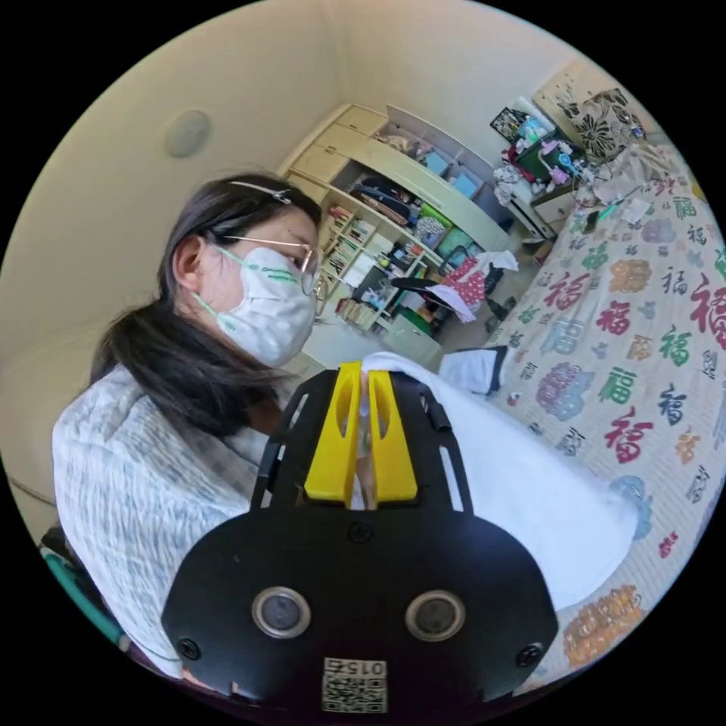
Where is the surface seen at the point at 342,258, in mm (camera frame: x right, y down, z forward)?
(-263, -1311, 2301)

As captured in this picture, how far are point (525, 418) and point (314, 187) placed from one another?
248.0 cm

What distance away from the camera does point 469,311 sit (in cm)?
112.8

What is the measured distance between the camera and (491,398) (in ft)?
2.136

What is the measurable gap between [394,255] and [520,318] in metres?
1.779

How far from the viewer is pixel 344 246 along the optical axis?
2238mm

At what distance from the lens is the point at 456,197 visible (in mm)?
1599

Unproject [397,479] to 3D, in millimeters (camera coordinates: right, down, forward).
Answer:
(10, 35, 62)

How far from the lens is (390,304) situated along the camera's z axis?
7.273 ft

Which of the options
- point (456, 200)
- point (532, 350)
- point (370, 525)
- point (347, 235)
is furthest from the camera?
point (347, 235)

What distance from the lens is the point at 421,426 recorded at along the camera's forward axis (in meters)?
0.079

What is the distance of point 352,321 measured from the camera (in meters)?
2.288

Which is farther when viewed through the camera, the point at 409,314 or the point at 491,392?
the point at 409,314

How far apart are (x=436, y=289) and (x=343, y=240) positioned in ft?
5.282

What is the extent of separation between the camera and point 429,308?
239.6 centimetres

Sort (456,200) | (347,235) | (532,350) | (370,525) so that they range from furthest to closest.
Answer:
(347,235), (456,200), (532,350), (370,525)

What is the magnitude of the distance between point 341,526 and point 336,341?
108.17 inches

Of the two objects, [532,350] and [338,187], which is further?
[338,187]

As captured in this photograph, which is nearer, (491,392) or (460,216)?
(491,392)

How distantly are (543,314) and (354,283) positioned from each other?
7.069 ft

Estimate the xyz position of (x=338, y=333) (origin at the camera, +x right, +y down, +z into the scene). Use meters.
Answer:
(-0.346, -0.461, 2.696)

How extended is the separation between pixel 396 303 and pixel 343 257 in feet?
2.828

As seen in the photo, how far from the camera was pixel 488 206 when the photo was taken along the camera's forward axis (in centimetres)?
170.1
